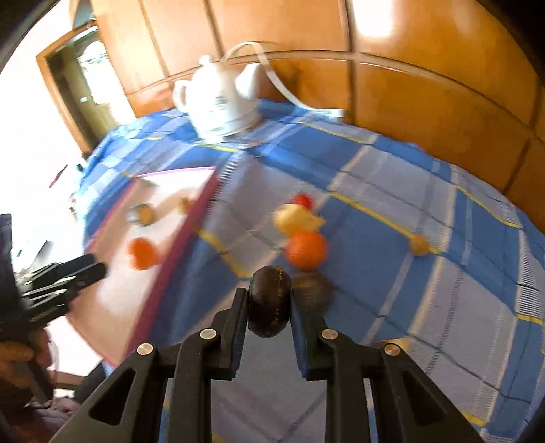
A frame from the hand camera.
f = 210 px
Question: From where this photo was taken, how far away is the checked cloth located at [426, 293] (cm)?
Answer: Looks like 17.1 cm.

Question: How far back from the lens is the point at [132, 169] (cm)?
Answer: Looks like 42.9 cm.

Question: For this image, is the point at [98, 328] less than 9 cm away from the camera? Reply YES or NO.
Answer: NO

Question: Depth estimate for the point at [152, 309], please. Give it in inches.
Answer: Its depth is about 7.7 in.

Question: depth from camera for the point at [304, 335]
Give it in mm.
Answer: It's 80 mm away.

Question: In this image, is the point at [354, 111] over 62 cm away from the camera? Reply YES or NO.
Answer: NO

